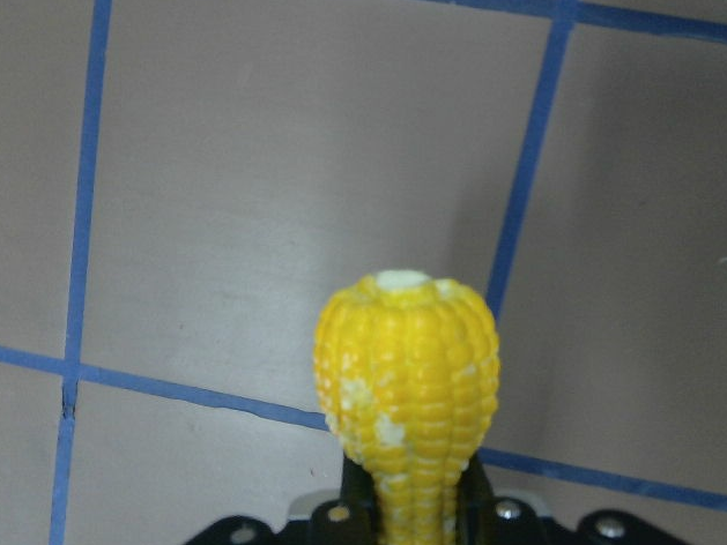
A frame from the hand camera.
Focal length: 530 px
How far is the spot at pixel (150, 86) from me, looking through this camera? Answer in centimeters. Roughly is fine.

32 cm

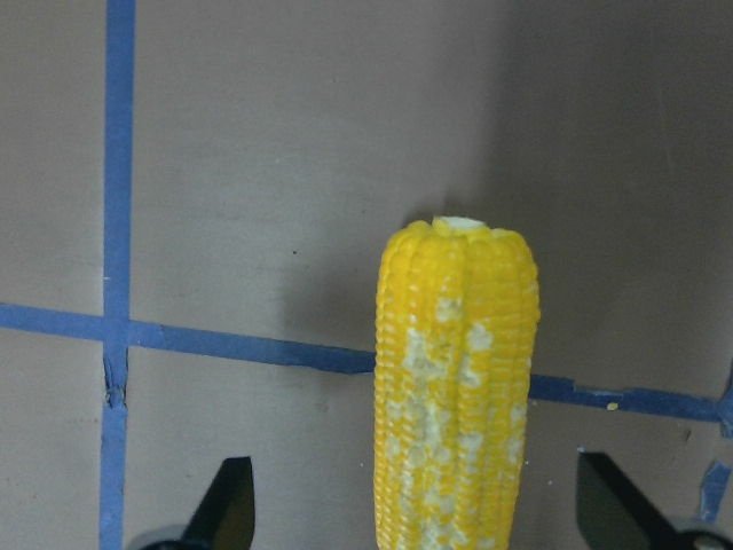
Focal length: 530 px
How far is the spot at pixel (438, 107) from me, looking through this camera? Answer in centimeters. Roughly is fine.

18 cm

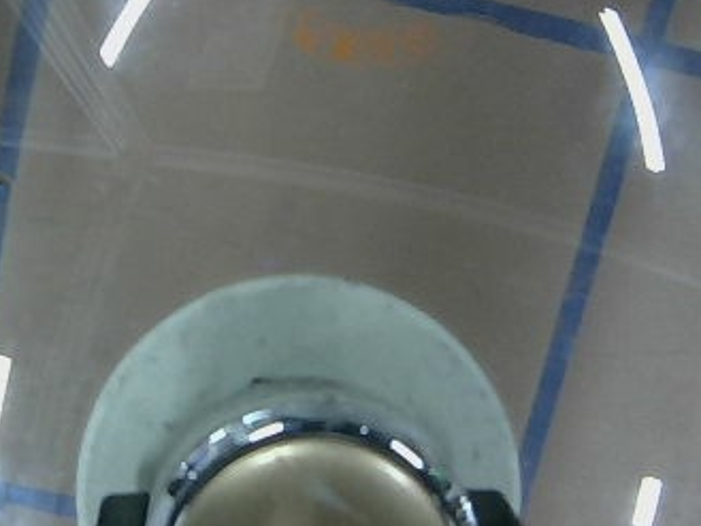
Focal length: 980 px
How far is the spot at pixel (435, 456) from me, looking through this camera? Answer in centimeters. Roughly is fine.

14 cm

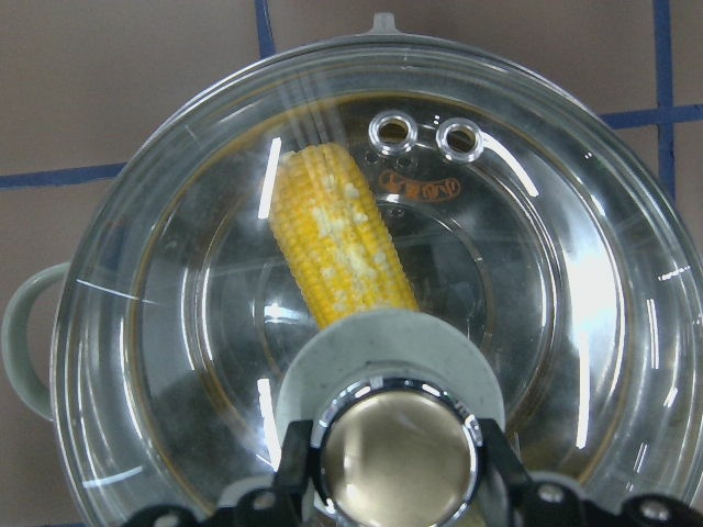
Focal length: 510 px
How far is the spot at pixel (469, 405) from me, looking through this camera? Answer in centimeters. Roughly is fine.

15 cm

